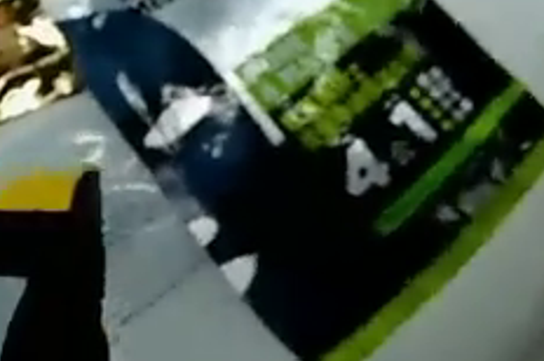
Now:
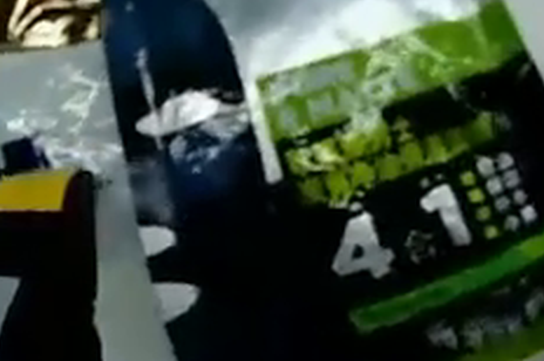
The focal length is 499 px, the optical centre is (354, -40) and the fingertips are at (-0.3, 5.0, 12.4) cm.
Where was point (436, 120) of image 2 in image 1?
[378, 57]
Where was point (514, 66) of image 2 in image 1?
[417, 2]
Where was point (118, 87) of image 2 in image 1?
[115, 119]
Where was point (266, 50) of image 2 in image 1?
[229, 44]
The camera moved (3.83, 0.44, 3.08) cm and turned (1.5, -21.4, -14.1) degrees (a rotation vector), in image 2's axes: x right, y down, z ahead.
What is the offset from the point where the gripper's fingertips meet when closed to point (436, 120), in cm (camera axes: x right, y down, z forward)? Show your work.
Same point in image 1: (378, 57)
Lens distortion: small
Without the rotation = (378, 57) rotated by (-1.5, 21.4, 14.1) degrees = (547, 107)
Shift in x = 547 - 436 = 111 px
Pixels from centre = 547 - 354 = 193 px
Depth = (focal length * move right - pixels from centre * move ahead) / shift = (499 * 3.83 - 193 * 3.08) / 111 = (1911.17 - 594.44) / 111 = 1316.73 / 111 = 11.9 cm
Right of the camera: about 2.1 cm
Down from the camera: about 4.0 cm
From the fingertips = (right, down, depth) - fingertips = (2.1, 4.0, 11.9) - (-0.3, 5.0, 12.4) = (2.4, -1.0, -0.5) cm
If I closed now, would that point be between the fingertips? maybe
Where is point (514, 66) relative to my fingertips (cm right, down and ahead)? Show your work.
Same point in image 1: (417, 2)
Lens distortion: too large to triangulate
Depth by eye: about 13.6 cm
Right of the camera: about 4.6 cm
Down from the camera: about 3.1 cm
From the fingertips = (right, down, depth) - fingertips = (4.6, 3.1, 13.6) - (-0.3, 5.0, 12.4) = (4.9, -1.9, 1.2) cm
If I closed now, would that point be between the fingertips? no
